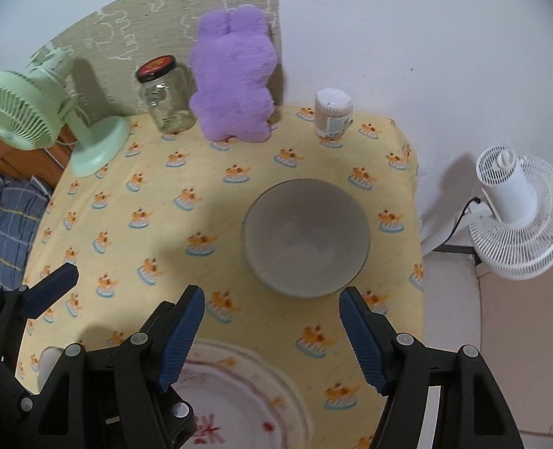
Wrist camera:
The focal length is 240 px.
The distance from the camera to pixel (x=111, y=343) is 250 millimetres.
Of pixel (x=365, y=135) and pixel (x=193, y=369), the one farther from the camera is pixel (x=365, y=135).
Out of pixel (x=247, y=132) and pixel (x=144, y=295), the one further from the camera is pixel (x=247, y=132).
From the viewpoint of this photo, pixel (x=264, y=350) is 250 millimetres away.
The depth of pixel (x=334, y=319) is 263 millimetres.
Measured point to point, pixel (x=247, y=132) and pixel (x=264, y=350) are 307 millimetres apart.
